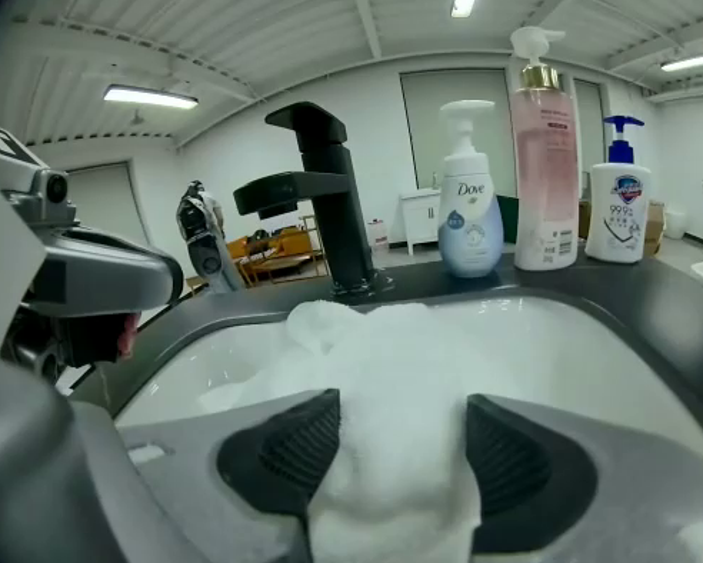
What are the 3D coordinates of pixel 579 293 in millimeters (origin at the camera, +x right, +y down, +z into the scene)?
(205, 10, 131)

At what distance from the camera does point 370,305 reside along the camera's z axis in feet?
0.70

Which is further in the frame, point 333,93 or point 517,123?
point 333,93

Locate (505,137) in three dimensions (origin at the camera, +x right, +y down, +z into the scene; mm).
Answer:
(2128, -2160, 2320)

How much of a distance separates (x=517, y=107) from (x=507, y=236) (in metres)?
2.99

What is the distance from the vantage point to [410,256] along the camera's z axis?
2756 mm

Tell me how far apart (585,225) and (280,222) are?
14.703ft

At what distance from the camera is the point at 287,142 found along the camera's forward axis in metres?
3.00

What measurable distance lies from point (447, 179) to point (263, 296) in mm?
274

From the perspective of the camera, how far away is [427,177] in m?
2.86

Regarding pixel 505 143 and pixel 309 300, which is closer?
pixel 309 300

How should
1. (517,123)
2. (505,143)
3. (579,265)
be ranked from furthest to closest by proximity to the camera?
(505,143)
(579,265)
(517,123)

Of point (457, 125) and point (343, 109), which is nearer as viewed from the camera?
point (457, 125)

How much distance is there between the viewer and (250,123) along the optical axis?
3.00 meters

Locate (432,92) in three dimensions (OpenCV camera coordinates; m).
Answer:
(0.993, -2.695, 2.345)

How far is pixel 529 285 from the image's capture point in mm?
168

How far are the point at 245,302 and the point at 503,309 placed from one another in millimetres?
319

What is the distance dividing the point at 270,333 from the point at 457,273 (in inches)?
8.34

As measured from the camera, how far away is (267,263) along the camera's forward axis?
7.381ft

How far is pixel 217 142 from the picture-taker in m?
3.23

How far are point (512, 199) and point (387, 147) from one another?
1792 mm

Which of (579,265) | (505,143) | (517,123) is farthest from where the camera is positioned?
(505,143)

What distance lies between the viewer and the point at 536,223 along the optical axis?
0.16 metres
